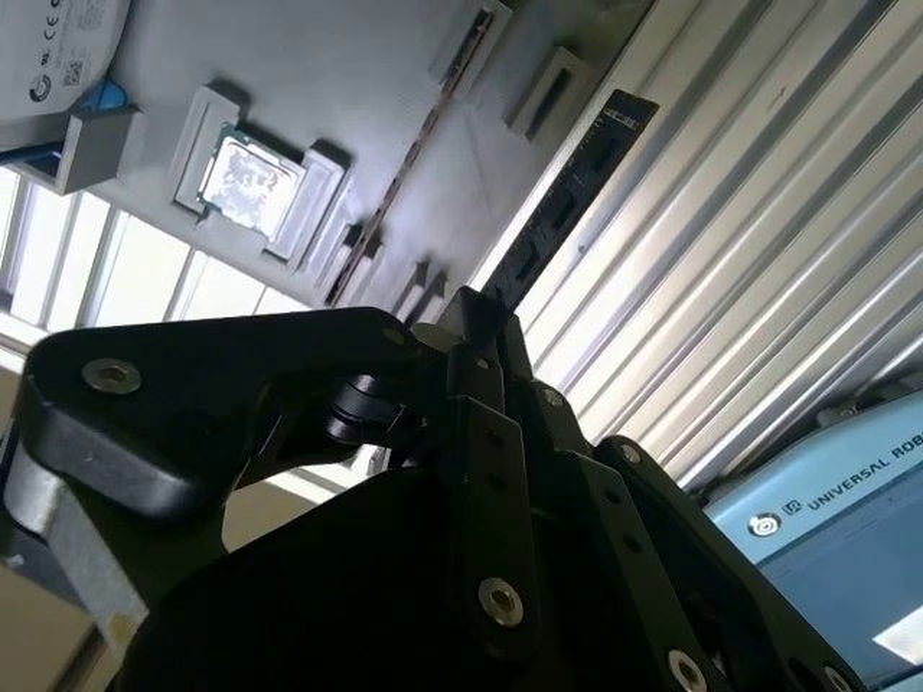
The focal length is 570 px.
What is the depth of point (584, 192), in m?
0.14
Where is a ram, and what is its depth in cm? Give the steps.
Position in the image: (571, 188)
Opposite edges: (497, 297), (637, 97)
Size in the image = √((637 − 497)² + (297 − 97)²) = 244 px
Actual size ≈ 5.9 cm
Distance from the camera = focal length × actual size / size in the image = 570 × 5.9 / 244 = 13.8 cm
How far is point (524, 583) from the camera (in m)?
0.07
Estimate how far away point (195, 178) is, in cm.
24.2
